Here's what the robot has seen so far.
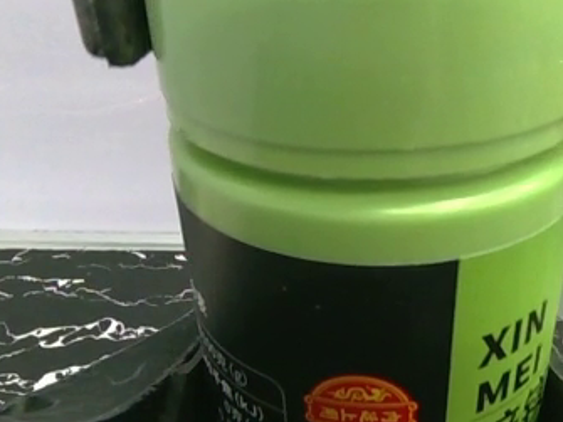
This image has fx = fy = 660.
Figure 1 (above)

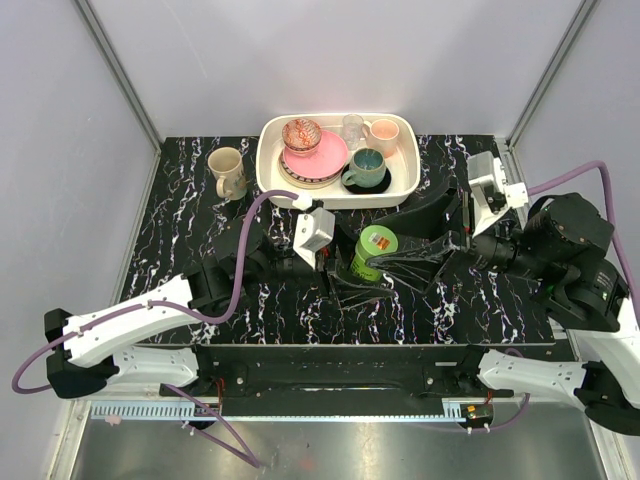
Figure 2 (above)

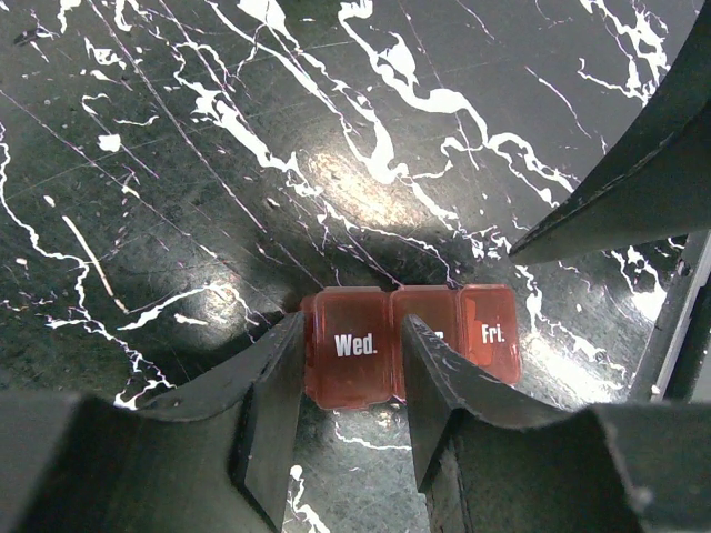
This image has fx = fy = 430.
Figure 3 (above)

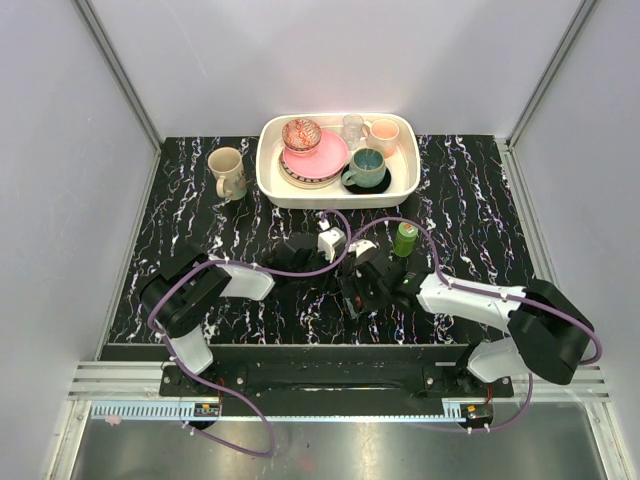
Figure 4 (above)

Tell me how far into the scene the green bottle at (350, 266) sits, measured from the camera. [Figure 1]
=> About 6.3 cm.
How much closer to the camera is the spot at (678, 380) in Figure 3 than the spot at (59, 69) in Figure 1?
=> 46.4 cm.
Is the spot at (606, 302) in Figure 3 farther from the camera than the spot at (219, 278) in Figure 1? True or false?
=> True.
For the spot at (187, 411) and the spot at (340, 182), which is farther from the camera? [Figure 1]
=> The spot at (187, 411).
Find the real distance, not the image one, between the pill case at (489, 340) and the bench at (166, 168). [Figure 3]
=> About 13.2 cm.
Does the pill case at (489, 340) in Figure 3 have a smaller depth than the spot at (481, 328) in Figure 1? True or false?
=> False.
